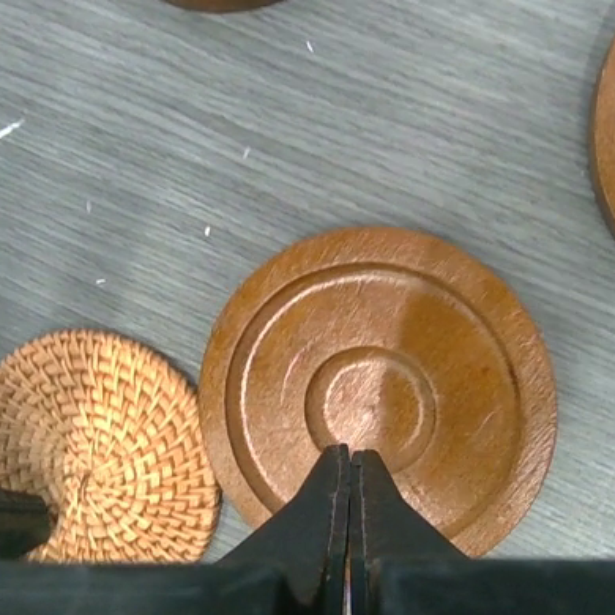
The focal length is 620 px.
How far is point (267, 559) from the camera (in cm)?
8.2
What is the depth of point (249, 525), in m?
0.20
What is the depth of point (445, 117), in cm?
17.7
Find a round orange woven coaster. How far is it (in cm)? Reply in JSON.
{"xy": [85, 417], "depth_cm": 21.2}
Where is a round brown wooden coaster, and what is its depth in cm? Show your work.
Pixel: (372, 338)
Edges: (204, 360), (556, 408)
Span in the image = sqrt((556 - 204)^2 + (408 - 360)^2) = 355 px
True span ≈ 10.7 cm
Distance = focal length * true span / span in the image = 620 * 10.7 / 355 = 18.7 cm
